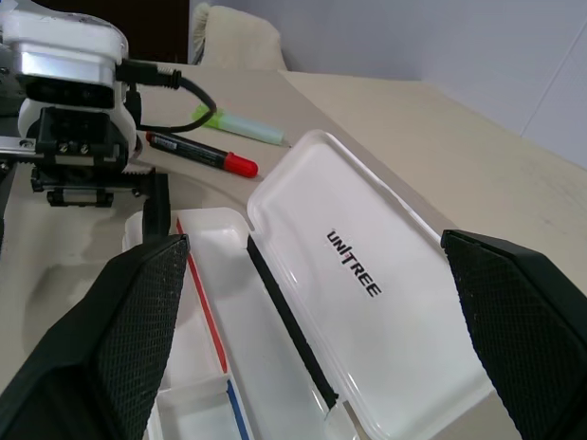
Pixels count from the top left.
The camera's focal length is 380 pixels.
What's the depth of the point at column 27, row 70 in this frame? Report lengths in centimetres. Answer in a sentence.
From where the picture was taken, the point at column 27, row 70 is about 15.7 cm away.
Between the point at column 27, row 70 and the point at column 347, row 272, what's the distance? Report lengths in centimetres. Answer in a sentence.
The estimated distance from the point at column 347, row 272 to the point at column 27, row 70 is 18.9 cm.
what is the distance from camera to the point at column 13, row 156 minus the distance to the point at column 461, row 299
Report lengths in centimetres. Answer in a sentence.
The range offset of the point at column 13, row 156 beyond the point at column 461, row 299 is 9.3 cm.
From the camera, how far is the point at column 391, row 317? Report lengths in centimetres. Answer in a sentence.
The z-distance from the camera to the point at column 391, row 317 is 20.3 cm.
How far is the point at column 146, row 206 from me, looking through this camera? Report lengths in centimetres. Answer in a sentence.
The point at column 146, row 206 lies at roughly 22.9 cm from the camera.
